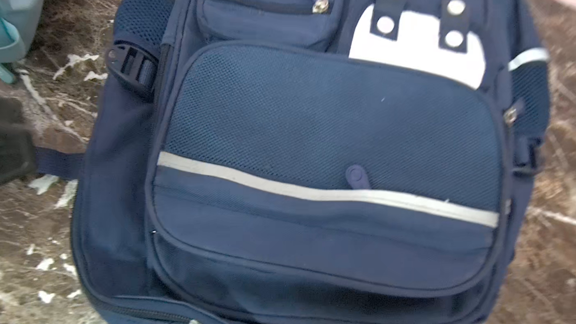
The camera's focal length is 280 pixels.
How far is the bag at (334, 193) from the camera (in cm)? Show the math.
Actual span ≈ 33.9 cm
Edges: (77, 193), (530, 193)
Span in the image = 530 - 77 = 453 px
Depth = focal length · actual span / span in the image = 280 · 33.9 / 453 = 21.0 cm
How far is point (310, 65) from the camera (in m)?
0.213
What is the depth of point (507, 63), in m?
0.253
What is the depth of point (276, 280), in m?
0.177
